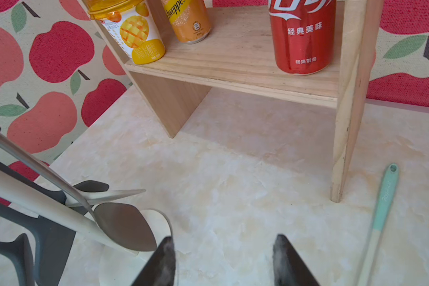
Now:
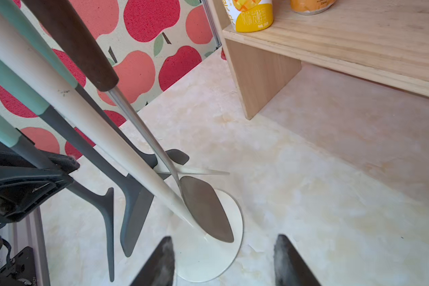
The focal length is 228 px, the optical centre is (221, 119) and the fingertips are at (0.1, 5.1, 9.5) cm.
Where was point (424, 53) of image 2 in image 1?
[259, 65]
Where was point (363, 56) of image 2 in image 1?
[224, 73]
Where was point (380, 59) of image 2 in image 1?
[234, 74]
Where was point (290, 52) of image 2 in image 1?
[177, 76]
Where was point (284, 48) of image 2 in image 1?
[172, 74]
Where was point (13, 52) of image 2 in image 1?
out of view
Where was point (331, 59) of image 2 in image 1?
[203, 78]
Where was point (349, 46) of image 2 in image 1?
[216, 66]
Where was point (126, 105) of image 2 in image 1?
[16, 151]
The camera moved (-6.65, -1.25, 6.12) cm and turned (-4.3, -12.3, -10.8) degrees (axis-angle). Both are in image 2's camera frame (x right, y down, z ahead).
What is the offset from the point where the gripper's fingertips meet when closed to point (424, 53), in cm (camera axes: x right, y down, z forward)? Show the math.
In image 1: (259, 65)
Lens distortion: small
Without the rotation = (259, 65) rotated by (4.3, 12.3, 10.8) degrees = (325, 56)
Disparity in x = 325 − 424 = -99 px
Pixels from centre = 325 − 221 = 104 px
Depth = (focal length × move right − pixels from centre × move ahead) / disparity = (228 × (-6.65) − 104 × 6.12) / (-99) = (-1516.2 − 636.48) / (-99) = -2152.68 / (-99) = 21.7 cm
Right of the camera ≈ 19.3 cm
Down from the camera ≈ -5.9 cm
Offset = (right, down, depth) − fingertips = (19.3, -5.9, 21.7) − (0.1, 5.1, 9.5) = (19.2, -11.0, 12.2) cm
If I closed now, would that point be between the fingertips? no
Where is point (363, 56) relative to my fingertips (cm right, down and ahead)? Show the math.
In image 1: (224, 73)
Lens distortion: small
Without the rotation = (224, 73) rotated by (4.3, 12.3, 10.8) degrees = (285, 59)
Disparity in x = 285 − 363 = -78 px
Pixels from centre = 285 − 221 = 64 px
Depth = (focal length × move right − pixels from centre × move ahead) / disparity = (228 × (-6.65) − 64 × 6.12) / (-78) = (-1516.2 − 391.68) / (-78) = -1907.88 / (-78) = 24.5 cm
Right of the camera ≈ 15.3 cm
Down from the camera ≈ -6.3 cm
Offset = (right, down, depth) − fingertips = (15.3, -6.3, 24.5) − (0.1, 5.1, 9.5) = (15.2, -11.4, 15.0) cm
If I closed now, would that point be between the fingertips? no
